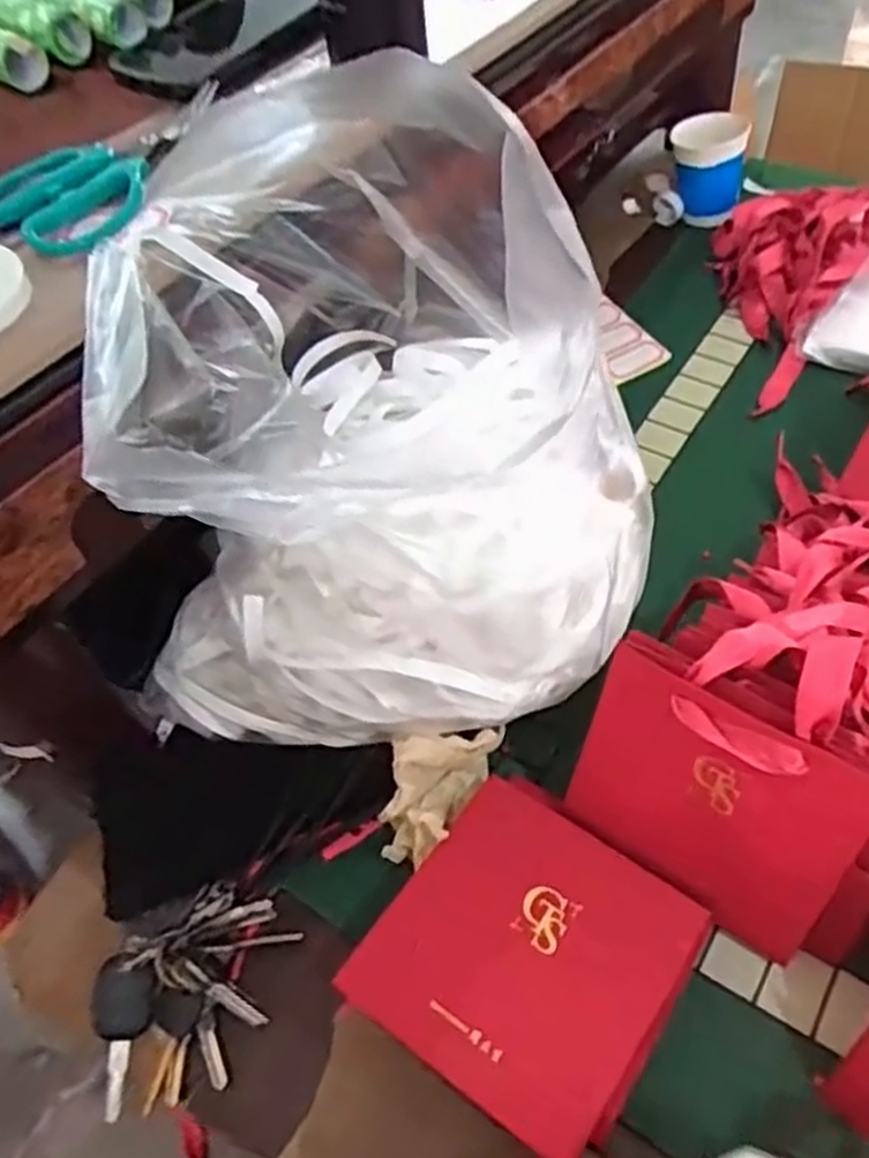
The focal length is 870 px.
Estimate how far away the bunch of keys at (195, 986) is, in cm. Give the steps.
Endpoints: (254, 894), (107, 1122)
Real size ≈ 14.7 cm
Size in the image = √((254 - 107)² + (1122 - 894)²) = 271 px
Depth = focal length × real size / size in the image = 870 × 14.7 / 271 = 47.2 cm
